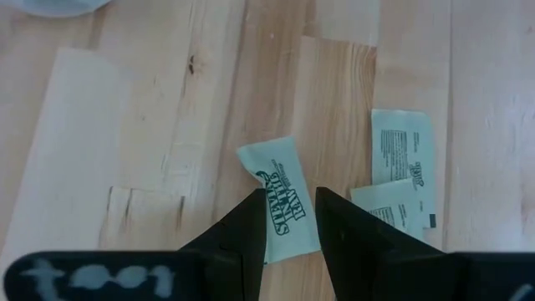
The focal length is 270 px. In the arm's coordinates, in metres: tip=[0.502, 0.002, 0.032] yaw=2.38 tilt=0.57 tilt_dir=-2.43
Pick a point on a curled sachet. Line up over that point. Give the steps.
Curled sachet: pixel (280, 201)
Spot straight below the gripper: (286, 202)
Offset right in the picture ≈ -0.003 m
Offset up in the picture ≈ 0.000 m
Picture right, in the arm's axes = (cos(yaw), sin(yaw)) = (cos(2.38), sin(2.38)) = (-0.724, 0.690)
Picture up, in the arm's axes = (-sin(yaw), cos(yaw)) = (-0.690, -0.724)
Move = offset right × picture right + offset up × picture up = -0.003 × (-0.724, 0.690) + 0.000 × (-0.690, -0.724) = (0.002, -0.002) m
Target = tip + move = (0.502, 0.002) + (0.002, -0.002) = (0.504, 0.000) m
Length of the move = √(0.002² + (-0.002)²) = 0.003 m
Lined up before moving (within 0.02 m)? 0.003 < 0.02, so yes
